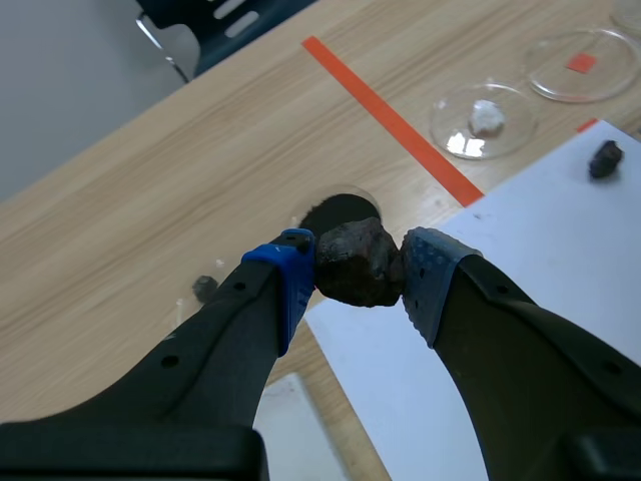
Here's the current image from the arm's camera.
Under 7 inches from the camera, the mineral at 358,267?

yes

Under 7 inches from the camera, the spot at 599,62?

no

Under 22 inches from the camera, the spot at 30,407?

yes

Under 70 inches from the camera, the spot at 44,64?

yes

